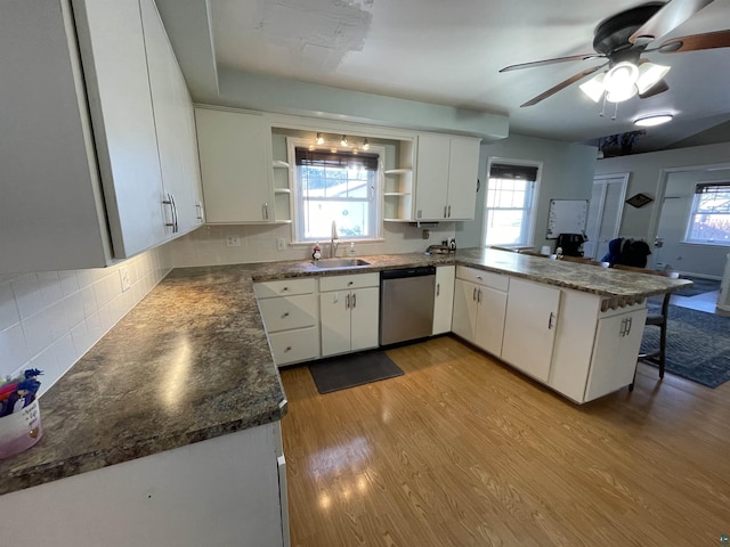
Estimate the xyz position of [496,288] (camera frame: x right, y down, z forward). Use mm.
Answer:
(1228, 144, 2705)

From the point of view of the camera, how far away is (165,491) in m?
0.74

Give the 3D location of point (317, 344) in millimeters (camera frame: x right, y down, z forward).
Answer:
(-439, 661, 2691)

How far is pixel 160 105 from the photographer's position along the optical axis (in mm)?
1203

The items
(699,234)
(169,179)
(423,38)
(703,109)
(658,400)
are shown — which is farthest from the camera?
(699,234)

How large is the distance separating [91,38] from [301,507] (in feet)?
6.25

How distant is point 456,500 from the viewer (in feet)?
4.89

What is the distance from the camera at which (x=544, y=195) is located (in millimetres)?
4305

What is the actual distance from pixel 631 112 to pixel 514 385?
127 inches

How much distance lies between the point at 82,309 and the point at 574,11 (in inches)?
107

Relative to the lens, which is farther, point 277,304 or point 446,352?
point 446,352

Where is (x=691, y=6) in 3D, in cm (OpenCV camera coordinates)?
(133, -109, 118)

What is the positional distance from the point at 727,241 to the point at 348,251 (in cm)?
780

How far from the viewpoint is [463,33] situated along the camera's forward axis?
1748 millimetres

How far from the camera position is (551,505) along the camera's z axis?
147 centimetres

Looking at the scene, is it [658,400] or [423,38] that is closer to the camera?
[423,38]

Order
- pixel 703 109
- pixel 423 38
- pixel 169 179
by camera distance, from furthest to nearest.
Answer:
pixel 703 109
pixel 423 38
pixel 169 179

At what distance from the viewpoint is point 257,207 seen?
8.32ft

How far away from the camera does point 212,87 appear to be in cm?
200

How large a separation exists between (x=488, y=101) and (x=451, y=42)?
1179 mm

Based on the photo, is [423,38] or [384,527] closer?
[384,527]

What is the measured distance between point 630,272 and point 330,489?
2.78 metres

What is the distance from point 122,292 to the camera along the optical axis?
1436mm
